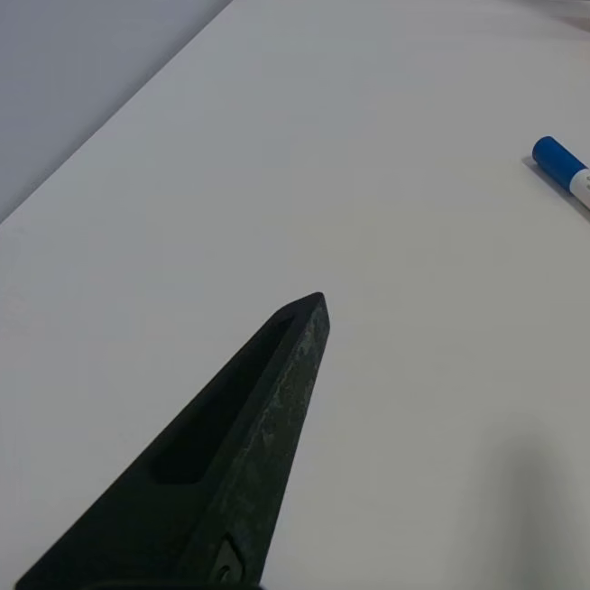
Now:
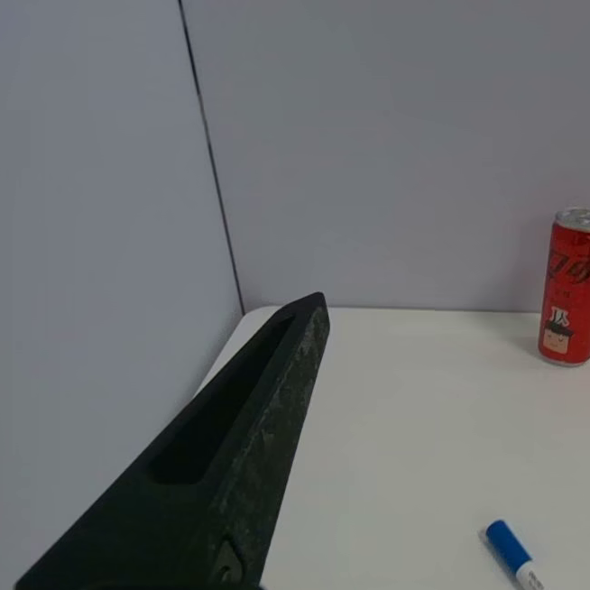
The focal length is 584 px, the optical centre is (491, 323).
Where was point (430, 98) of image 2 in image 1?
out of view
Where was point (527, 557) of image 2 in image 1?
[581, 166]
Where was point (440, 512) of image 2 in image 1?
[476, 142]
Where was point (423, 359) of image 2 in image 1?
[454, 29]
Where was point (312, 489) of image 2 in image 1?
[321, 121]
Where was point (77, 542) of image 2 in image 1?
on the gripper
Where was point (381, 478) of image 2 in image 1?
[403, 115]
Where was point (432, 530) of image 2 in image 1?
[466, 156]
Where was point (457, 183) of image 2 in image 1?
out of view
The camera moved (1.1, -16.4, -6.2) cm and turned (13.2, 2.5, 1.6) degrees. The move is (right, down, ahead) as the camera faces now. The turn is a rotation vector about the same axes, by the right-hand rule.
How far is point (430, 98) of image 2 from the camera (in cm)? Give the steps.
Same point in image 1: out of view, so can't triangulate
Estimated depth ≈ 54.9 cm
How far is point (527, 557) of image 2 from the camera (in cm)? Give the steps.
Same point in image 1: (581, 166)
Lens distortion: small
With the camera's turn undone = (581, 166) rotated by (-13.2, -2.5, -1.6) degrees = (550, 303)
Disparity in y = 303 - 557 = -254 px
Pixels from centre = 303 - 323 = -20 px
Depth = (focal length · move down - pixels from centre · move ahead) / disparity = (584 · (-16.4) - (-20) · (-6.2)) / (-254) = (-9577.6 - 124) / (-254) = -9701.6 / (-254) = 38.2 cm
